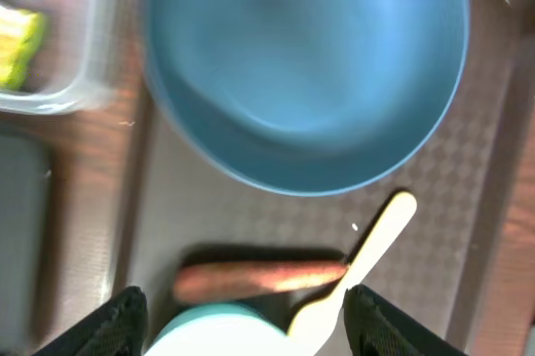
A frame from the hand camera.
Centering the claw on the blue plate seen at (303, 85) means moving it 4.6 centimeters right and 3.0 centimeters up.
The blue plate seen at (303, 85) lies ahead of the gripper tips, along the gripper axis, by 18.5 centimeters.
